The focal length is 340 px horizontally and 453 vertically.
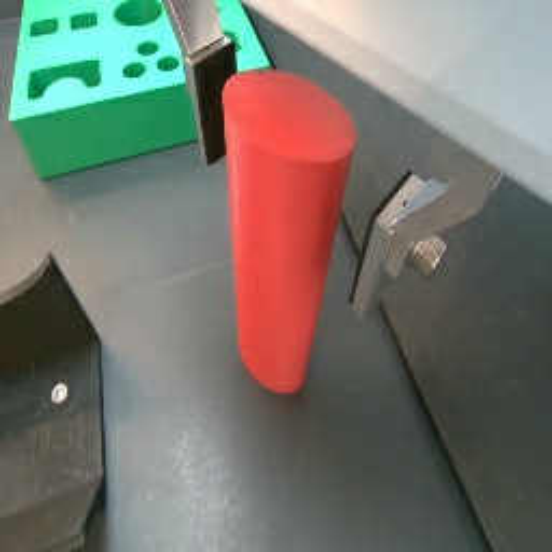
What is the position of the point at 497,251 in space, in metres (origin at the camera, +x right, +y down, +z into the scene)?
(0.142, -0.012, 0.208)

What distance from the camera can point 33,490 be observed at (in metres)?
0.19

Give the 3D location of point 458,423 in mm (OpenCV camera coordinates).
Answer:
(117, 69, 208)

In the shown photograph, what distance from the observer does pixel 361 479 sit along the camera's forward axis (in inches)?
8.23

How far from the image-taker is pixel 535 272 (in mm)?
192

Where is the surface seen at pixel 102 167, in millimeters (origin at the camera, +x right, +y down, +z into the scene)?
(-164, -80, 328)

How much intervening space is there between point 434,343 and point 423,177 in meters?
0.09

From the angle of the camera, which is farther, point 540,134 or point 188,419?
point 188,419

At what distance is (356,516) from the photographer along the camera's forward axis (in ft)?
0.66

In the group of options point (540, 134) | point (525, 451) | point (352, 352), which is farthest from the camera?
point (352, 352)

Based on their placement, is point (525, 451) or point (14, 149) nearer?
point (525, 451)

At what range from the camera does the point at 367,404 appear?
0.756 feet

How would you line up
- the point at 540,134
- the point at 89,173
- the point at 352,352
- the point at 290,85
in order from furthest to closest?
the point at 89,173 > the point at 352,352 > the point at 290,85 > the point at 540,134

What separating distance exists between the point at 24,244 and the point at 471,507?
0.36 metres

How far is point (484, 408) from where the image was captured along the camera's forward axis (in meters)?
0.20

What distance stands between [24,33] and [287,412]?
1.254 feet

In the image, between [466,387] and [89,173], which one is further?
[89,173]

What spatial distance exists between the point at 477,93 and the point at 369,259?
6.2 cm

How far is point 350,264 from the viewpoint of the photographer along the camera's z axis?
0.932ft

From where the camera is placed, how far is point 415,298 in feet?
0.79

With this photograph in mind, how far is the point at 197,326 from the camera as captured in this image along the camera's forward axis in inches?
9.96

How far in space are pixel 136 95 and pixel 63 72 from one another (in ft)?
0.28

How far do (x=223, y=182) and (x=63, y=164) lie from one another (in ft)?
0.49
